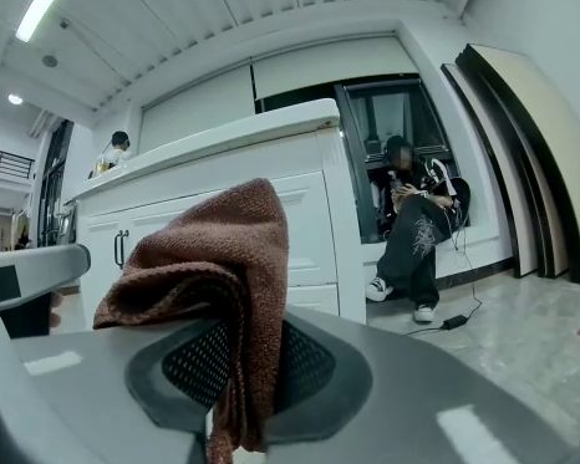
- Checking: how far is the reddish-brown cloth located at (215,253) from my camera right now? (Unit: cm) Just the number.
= 7.5
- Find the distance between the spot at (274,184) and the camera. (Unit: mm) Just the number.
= 379
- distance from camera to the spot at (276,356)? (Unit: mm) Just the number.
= 80
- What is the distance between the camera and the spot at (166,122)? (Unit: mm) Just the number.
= 1851
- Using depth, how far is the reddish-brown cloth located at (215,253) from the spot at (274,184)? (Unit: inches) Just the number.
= 12.7
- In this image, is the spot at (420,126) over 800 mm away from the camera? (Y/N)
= Y
